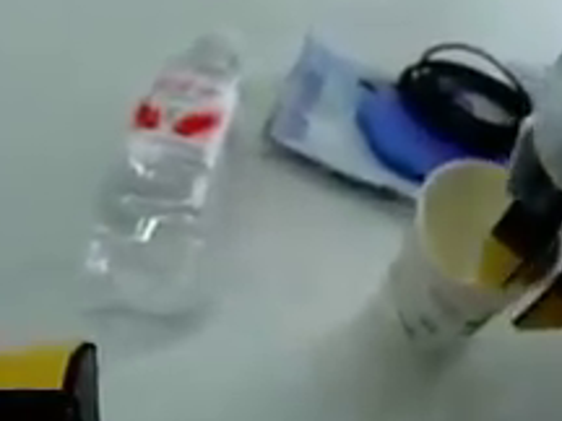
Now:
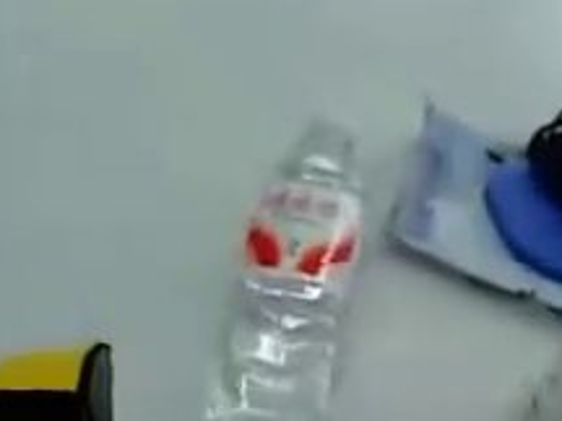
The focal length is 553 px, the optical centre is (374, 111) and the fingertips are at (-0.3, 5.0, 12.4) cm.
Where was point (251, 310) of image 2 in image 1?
[133, 188]
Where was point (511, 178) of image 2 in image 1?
[382, 103]
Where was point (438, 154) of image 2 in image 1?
[316, 77]
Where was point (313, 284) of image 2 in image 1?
[190, 151]
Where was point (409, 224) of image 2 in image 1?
[285, 128]
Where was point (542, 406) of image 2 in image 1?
[399, 274]
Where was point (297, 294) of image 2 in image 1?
[176, 170]
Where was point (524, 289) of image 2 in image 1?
[387, 184]
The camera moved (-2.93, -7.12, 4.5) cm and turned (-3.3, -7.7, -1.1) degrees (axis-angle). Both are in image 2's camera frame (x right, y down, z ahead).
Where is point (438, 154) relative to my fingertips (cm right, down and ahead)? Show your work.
In image 1: (316, 77)
Lens distortion: small
Corrected for the turn = (316, 77) rotated by (3.3, 7.7, 1.1) degrees = (391, 45)
Shift in y = 45 - 154 = -109 px
Pixels from centre = 45 - 111 = -66 px
Depth = (focal length × move down - pixels from centre × move ahead) / shift = (553 × (-7.12) - (-66) × 4.5) / (-109) = (-3937.36 - (-297)) / (-109) = -3640.36 / (-109) = 33.4 cm
Right of the camera = (x - centre x) × depth / focal length = (438 - 374) × 33.4 / 553 = 3.9 cm
Down from the camera = (y - centre y) × depth / focal length = (154 - 111) × 33.4 / 553 = 2.6 cm
Offset = (right, down, depth) - fingertips = (3.9, 2.6, 33.4) - (-0.3, 5.0, 12.4) = (4.2, -2.4, 21.0) cm
Between the fingers? no
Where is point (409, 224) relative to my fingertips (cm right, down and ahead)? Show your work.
In image 1: (285, 128)
Lens distortion: small
Corrected for the turn = (285, 128) rotated by (3.3, 7.7, 1.1) degrees = (360, 95)
Shift in y = 95 - 224 = -129 px
Pixels from centre = 95 - 111 = -16 px
Depth = (focal length × move down - pixels from centre × move ahead) / shift = (553 × (-7.12) - (-16) × 4.5) / (-129) = (-3937.36 - (-72)) / (-129) = -3865.36 / (-129) = 30.0 cm
Right of the camera = (x - centre x) × depth / focal length = (409 - 374) × 30.0 / 553 = 1.9 cm
Down from the camera = (y - centre y) × depth / focal length = (224 - 111) × 30.0 / 553 = 6.1 cm
Offset = (right, down, depth) - fingertips = (1.9, 6.1, 30.0) - (-0.3, 5.0, 12.4) = (2.2, 1.1, 17.6) cm
Between the fingers? no
